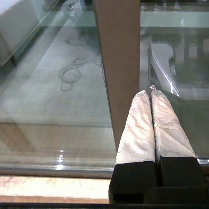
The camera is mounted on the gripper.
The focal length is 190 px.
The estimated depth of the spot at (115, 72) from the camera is 0.447 meters.
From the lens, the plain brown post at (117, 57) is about 0.413 meters away.
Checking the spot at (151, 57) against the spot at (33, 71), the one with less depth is the spot at (151, 57).
